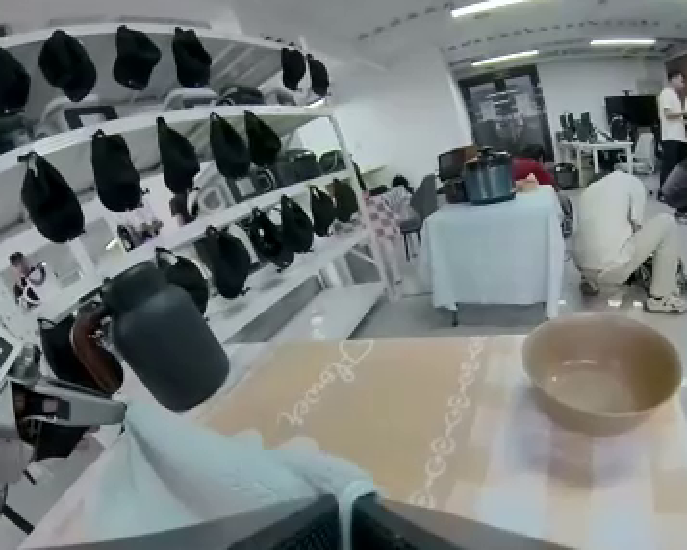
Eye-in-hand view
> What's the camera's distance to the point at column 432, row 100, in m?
4.79
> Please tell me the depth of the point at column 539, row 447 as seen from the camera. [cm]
16
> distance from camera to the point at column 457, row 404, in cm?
23
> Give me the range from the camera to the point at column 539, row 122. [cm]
455
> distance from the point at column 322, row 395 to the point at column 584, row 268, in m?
1.67
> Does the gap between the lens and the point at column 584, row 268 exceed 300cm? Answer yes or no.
no
